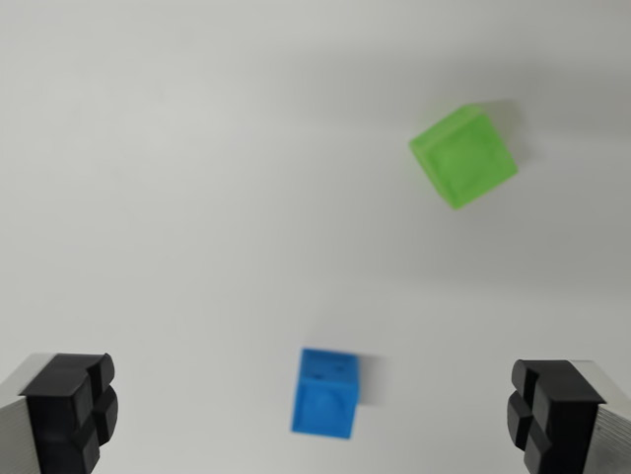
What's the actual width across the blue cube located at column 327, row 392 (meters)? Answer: 0.056 m
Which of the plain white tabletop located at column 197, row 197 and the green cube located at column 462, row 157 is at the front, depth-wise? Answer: the green cube
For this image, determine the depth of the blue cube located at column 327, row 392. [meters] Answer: 0.436 m
